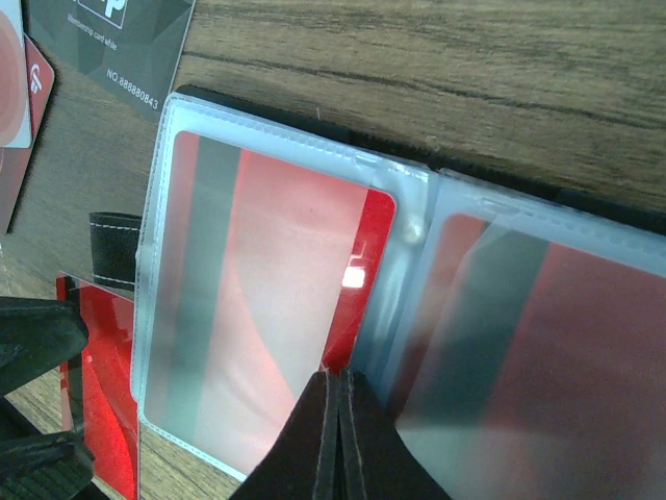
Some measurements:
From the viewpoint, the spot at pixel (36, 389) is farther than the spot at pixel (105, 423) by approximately 3 cm.
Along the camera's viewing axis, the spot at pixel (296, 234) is 9 cm out.
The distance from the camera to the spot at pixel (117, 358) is 15 cm.
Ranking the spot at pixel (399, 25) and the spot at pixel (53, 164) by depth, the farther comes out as the spot at pixel (53, 164).
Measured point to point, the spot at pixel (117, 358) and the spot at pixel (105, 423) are 3 cm apart.
